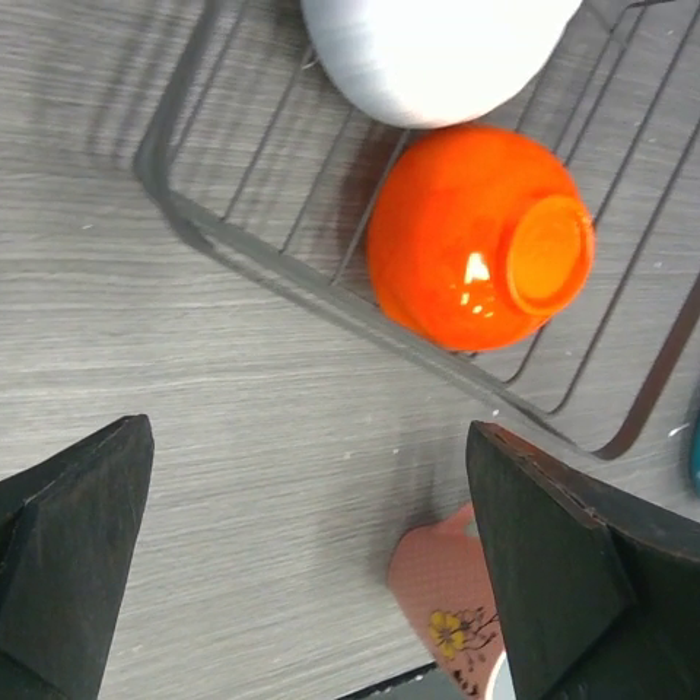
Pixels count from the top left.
left or right: which way must the white bowl seen at [428, 59] be moved to line up with the gripper?
left

If the gripper's fingertips can go 280 millimeters, is the orange bowl seen at [479, 247] too far away to reach in a straight line? Return a boolean.
false

In the photo, compared with the orange bowl seen at [479, 247], is the white bowl seen at [428, 59] down or up?
up

